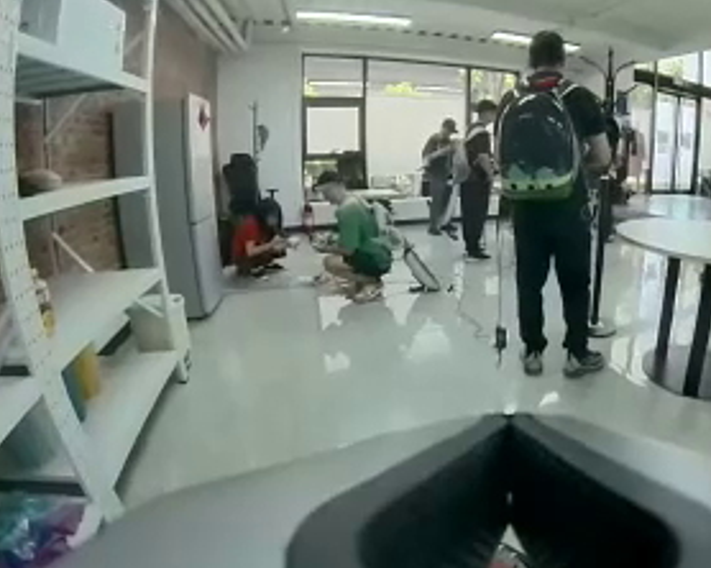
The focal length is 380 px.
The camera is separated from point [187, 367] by 2.16 metres.
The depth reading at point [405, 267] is 3.57 metres.
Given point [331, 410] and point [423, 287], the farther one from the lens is point [423, 287].
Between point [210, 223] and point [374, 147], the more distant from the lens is point [374, 147].
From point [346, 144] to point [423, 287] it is 3.10 metres.
